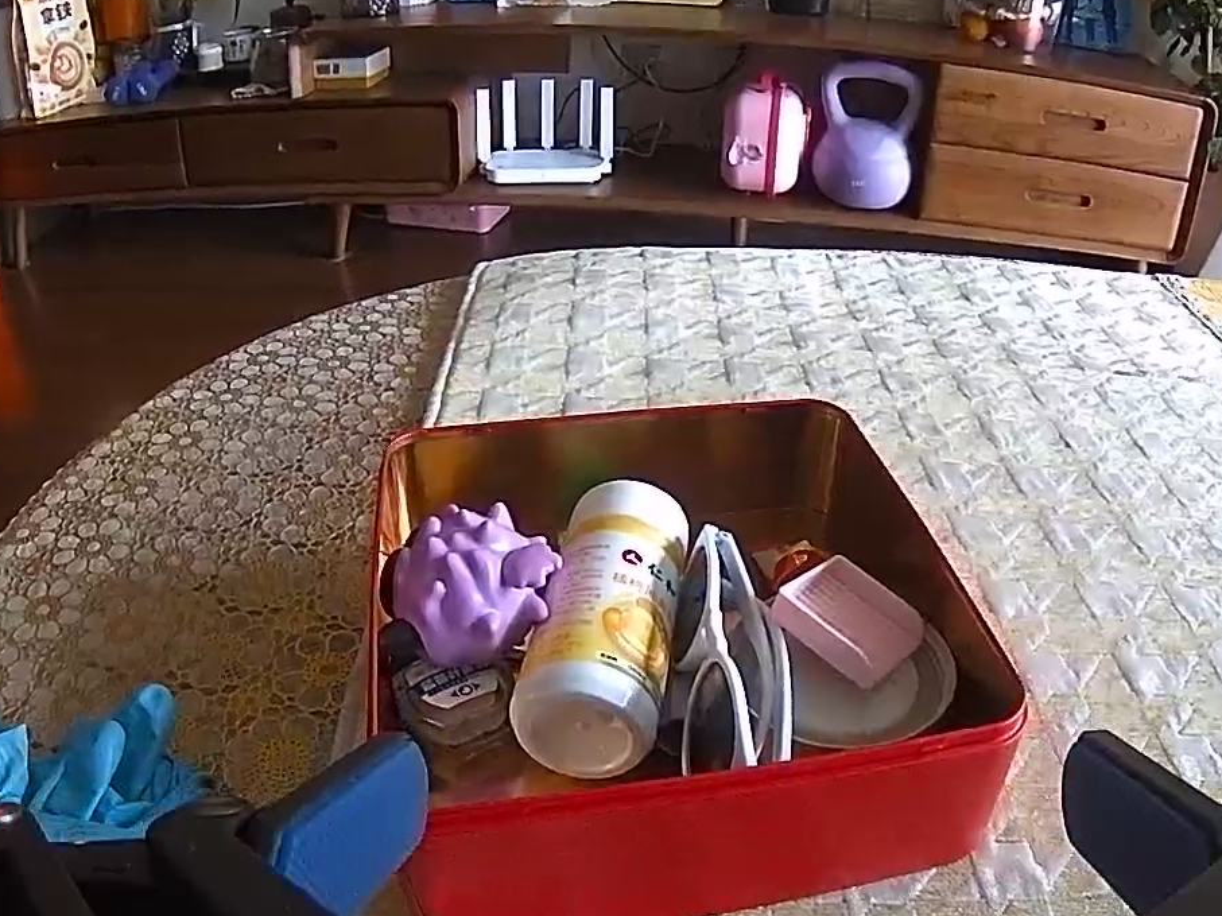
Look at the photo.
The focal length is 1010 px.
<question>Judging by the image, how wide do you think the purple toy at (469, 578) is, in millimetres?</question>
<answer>About 44 mm, judging by the image.</answer>
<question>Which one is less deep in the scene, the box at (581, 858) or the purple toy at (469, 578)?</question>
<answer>The box, by the look of it.</answer>
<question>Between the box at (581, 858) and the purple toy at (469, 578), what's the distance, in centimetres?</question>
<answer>About 9.5 cm, straight-line.</answer>
